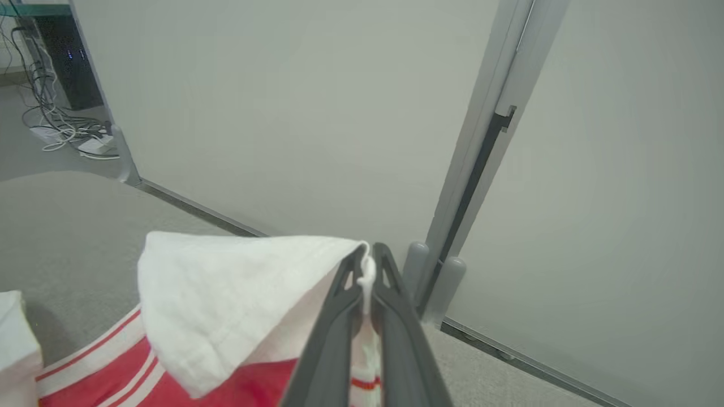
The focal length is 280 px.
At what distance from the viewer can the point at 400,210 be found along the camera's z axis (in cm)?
51.7

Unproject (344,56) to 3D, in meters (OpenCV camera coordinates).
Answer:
(-0.028, -0.261, 0.424)

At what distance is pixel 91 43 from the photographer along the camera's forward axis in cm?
70.1

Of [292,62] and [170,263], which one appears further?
[292,62]

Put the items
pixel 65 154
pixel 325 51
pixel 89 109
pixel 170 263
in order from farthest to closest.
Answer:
pixel 89 109 → pixel 65 154 → pixel 325 51 → pixel 170 263

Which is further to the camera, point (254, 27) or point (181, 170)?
point (181, 170)

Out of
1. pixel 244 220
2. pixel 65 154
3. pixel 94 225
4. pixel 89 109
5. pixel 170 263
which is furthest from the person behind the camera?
pixel 89 109

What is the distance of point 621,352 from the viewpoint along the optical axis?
0.441 m

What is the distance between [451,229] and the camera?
0.498 metres

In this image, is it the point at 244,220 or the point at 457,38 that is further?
the point at 244,220

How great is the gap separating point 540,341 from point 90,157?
5.673ft

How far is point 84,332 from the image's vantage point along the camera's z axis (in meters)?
0.185

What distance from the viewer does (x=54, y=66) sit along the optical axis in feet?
3.862

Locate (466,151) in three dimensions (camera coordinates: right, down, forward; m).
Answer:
(0.155, -0.112, 0.414)

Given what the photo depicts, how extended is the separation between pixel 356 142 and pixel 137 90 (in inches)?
25.65

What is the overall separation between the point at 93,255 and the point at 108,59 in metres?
0.781

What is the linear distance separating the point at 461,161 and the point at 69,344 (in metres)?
0.461

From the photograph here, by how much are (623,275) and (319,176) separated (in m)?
0.521

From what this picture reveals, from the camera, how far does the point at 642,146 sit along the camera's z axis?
0.312m

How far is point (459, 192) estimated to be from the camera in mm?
454

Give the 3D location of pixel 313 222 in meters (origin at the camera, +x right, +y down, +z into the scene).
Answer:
(-0.113, -0.010, 0.643)

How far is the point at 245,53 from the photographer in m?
0.501

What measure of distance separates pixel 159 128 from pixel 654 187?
1023 mm
